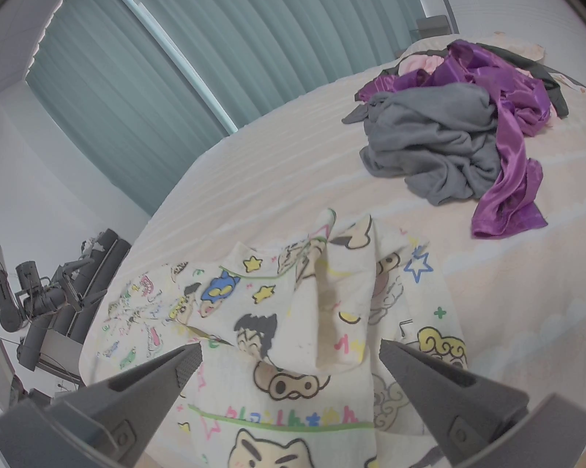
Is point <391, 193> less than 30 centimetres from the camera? Yep.
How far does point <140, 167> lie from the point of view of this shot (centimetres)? Approximately 161.9 centimetres.
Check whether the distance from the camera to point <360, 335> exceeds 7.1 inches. Nope.
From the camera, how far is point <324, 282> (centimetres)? Approximately 10.9 centimetres.
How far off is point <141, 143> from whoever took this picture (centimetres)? Approximately 143.8 centimetres.
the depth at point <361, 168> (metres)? Approximately 0.243 metres.
